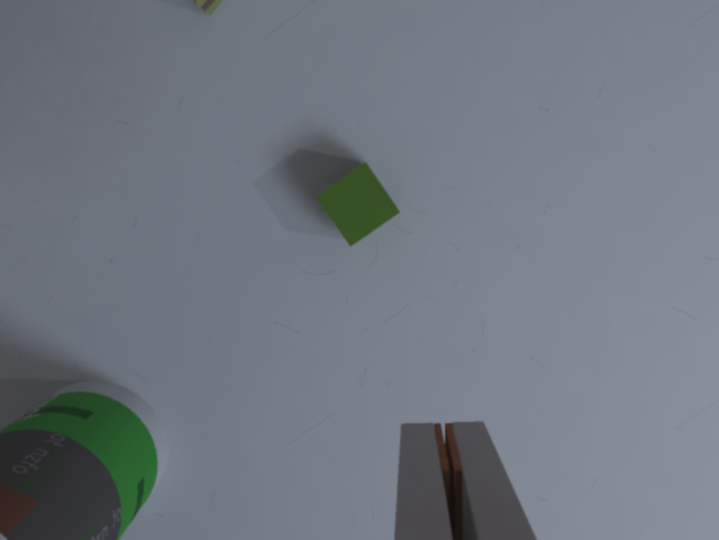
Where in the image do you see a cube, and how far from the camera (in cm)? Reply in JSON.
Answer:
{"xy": [357, 204], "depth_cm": 26.6}

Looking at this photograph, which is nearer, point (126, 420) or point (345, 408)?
point (126, 420)

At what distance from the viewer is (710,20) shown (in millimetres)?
275

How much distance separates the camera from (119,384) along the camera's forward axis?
0.307m

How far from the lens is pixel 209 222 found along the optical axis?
0.965 feet

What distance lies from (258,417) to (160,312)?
0.067m

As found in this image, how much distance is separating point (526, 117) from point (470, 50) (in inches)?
1.50

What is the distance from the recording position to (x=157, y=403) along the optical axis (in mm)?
308

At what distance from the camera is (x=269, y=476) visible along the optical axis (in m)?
0.312

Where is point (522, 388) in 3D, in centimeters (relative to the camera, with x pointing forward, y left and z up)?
(30.2, -7.7, -5.6)

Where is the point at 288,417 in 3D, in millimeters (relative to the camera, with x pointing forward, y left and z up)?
(307, 33, -69)

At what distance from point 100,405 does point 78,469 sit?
0.047m

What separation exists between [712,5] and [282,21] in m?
0.186

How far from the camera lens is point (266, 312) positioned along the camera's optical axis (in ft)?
0.984

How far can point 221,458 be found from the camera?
311 mm

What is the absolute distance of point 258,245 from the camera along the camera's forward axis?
0.295 m
